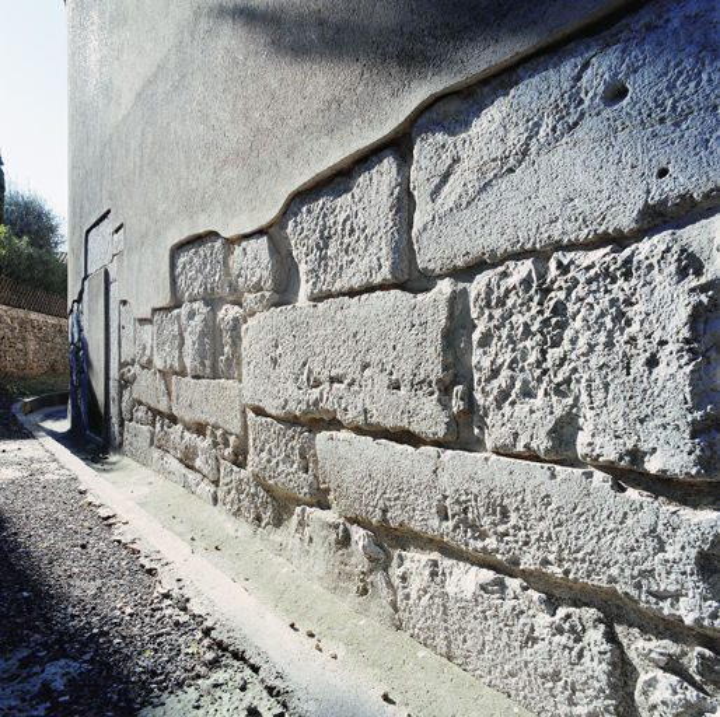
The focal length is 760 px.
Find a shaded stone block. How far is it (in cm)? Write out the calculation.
Pixel: (353, 230)
Edges: (306, 294), (401, 161)
Apparent size = √((401 - 306)² + (294 - 161)²) = 163 px
True size ≈ 73.0 cm
Depth = focal length · true size / apparent size = 760 · 73.0 / 163 = 340.4 cm
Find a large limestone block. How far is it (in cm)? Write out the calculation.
Pixel: (355, 363)
Edges: (243, 357), (450, 366)
Apparent size = √((450 - 243)² + (366 - 357)²) = 207 px
True size ≈ 90.8 cm
Depth = focal length · true size / apparent size = 760 · 90.8 / 207 = 333.4 cm
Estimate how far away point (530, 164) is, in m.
2.696
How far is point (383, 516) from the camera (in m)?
3.235
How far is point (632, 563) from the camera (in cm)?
245.0
